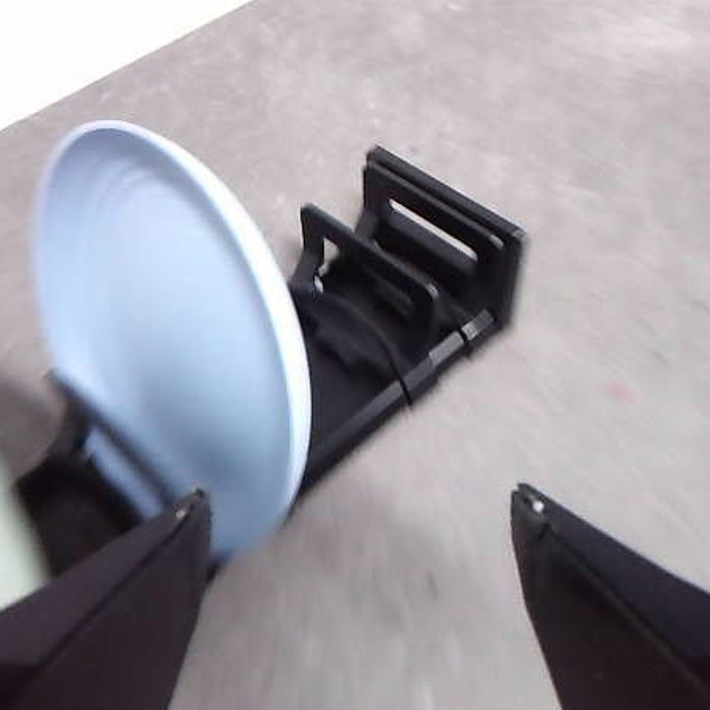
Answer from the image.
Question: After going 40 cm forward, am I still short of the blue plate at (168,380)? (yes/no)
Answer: no

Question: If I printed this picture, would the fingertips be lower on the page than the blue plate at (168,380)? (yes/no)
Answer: Yes.

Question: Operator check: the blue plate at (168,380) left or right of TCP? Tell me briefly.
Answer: It's left for the blue plate at (168,380).

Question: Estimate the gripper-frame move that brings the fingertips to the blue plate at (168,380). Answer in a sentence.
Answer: It's 9.2 cm to the left, 5.5 cm down and 20.5 cm forward.

